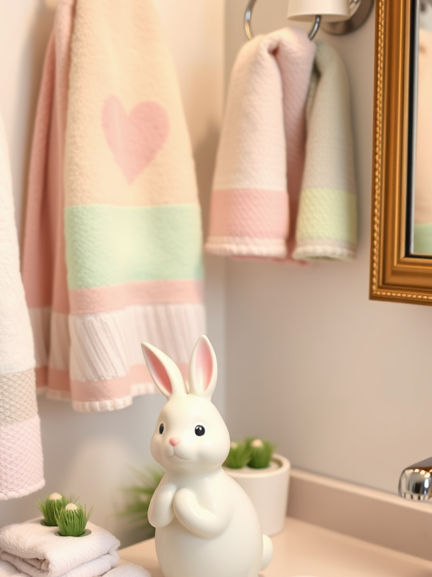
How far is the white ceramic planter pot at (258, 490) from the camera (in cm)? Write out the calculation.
Endpoints: (273, 455), (273, 535)
Real size ≈ 11.0 cm
Size in the image = 535 - 455 = 80 px
Focal length ≈ 830 px
Depth = focal length · real size / size in the image = 830 · 11.0 / 80 = 114.1 cm
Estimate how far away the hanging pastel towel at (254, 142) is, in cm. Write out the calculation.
Endpoints: (280, 29), (248, 256)
Real size ≈ 29.9 cm
Size in the image = √((280 - 248)² + (256 - 29)²) = 229 px
Depth = focal length · real size / size in the image = 830 · 29.9 / 229 = 108.4 cm
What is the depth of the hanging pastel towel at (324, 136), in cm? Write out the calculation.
Endpoints: (335, 48), (317, 259)
Real size ≈ 27.7 cm
Size in the image = √((335 - 317)² + (259 - 48)²) = 212 px
Depth = focal length · real size / size in the image = 830 · 27.7 / 212 = 108.4 cm
